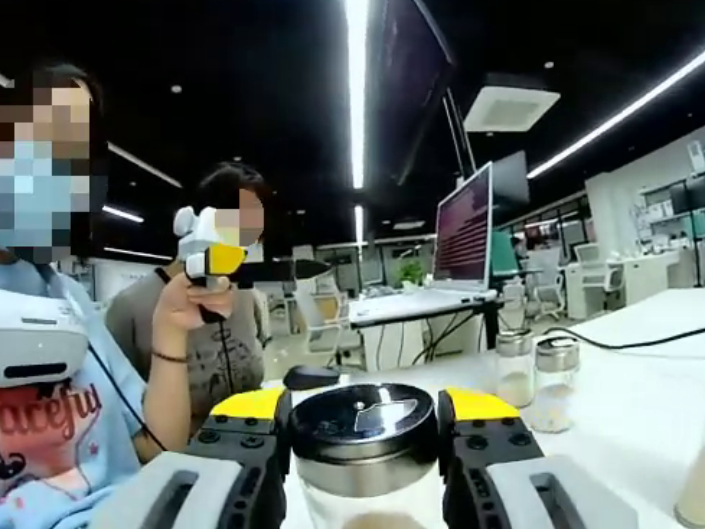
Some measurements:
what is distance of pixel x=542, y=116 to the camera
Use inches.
About 110.3 inches
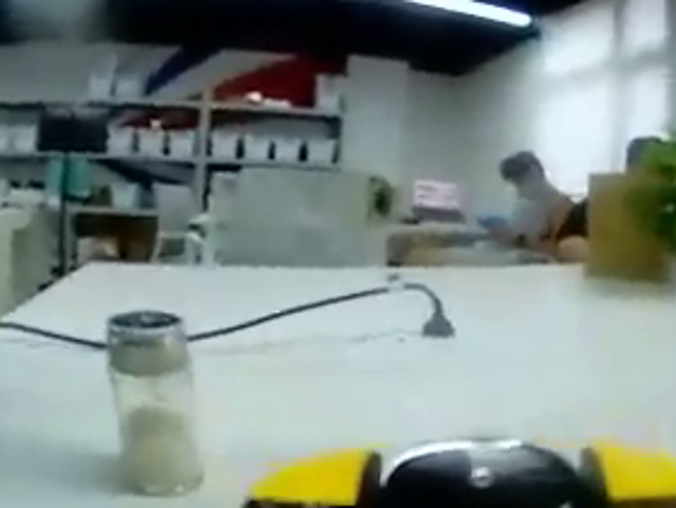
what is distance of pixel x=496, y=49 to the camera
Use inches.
About 189.6 inches
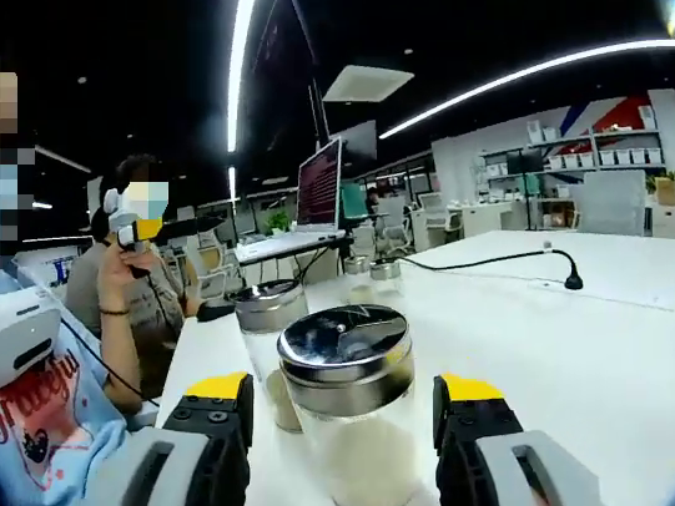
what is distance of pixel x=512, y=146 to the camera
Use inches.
About 158.8 inches
